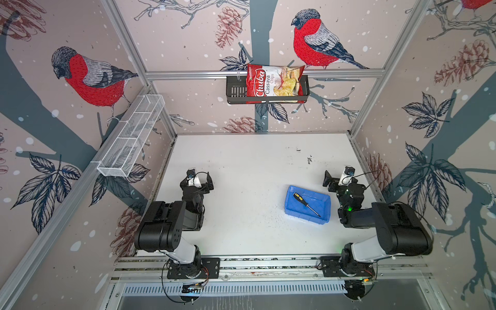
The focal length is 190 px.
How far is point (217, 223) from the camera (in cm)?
87.0
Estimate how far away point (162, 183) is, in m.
1.00
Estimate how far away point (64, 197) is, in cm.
56.0
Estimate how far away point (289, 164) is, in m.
1.08
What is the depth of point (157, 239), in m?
0.44
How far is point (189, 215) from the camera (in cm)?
62.9
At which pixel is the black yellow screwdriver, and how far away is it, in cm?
(299, 197), 91.9 cm
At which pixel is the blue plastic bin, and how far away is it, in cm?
(321, 203), 92.0 cm
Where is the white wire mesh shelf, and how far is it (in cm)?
(119, 161), 70.7 cm
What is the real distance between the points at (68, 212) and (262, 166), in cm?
78.8
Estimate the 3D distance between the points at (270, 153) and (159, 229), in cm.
76.7
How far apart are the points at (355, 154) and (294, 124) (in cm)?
40.9
